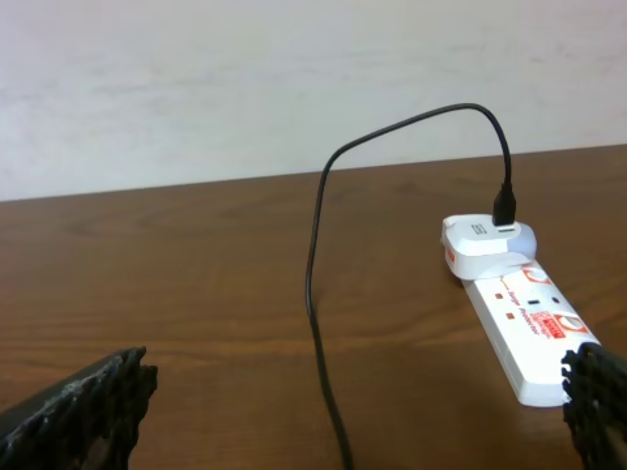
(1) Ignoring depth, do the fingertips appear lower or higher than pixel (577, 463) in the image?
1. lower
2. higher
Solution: 2. higher
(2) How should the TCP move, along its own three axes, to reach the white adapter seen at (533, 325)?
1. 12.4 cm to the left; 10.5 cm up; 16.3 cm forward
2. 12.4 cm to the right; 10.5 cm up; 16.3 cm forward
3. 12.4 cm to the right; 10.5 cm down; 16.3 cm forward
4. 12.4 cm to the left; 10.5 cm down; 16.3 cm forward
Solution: 3. 12.4 cm to the right; 10.5 cm down; 16.3 cm forward
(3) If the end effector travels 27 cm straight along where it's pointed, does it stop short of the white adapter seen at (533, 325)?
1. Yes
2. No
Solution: 2. No
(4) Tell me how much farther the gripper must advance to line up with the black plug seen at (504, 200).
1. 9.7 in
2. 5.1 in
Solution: 1. 9.7 in
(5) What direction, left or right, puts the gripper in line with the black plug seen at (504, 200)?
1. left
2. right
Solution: 2. right
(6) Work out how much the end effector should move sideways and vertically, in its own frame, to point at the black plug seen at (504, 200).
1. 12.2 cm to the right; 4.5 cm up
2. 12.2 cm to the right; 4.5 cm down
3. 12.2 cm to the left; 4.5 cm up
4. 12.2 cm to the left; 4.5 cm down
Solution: 2. 12.2 cm to the right; 4.5 cm down
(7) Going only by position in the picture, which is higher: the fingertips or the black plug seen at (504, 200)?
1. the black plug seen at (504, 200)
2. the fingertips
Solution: 1. the black plug seen at (504, 200)
